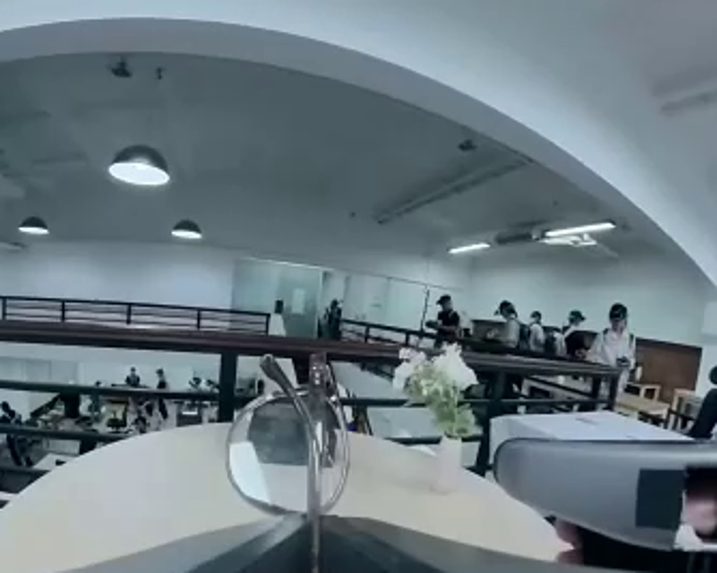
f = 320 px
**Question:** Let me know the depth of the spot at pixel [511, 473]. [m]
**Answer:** 0.113 meters

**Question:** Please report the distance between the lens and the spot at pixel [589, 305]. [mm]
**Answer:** 4807 millimeters

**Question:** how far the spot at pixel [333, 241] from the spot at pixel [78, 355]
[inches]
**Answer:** 192.9 inches

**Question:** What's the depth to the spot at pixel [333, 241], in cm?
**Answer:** 607.1 centimeters

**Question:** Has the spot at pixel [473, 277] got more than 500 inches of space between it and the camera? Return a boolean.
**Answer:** False

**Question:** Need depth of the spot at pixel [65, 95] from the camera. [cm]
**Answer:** 241.8 centimeters

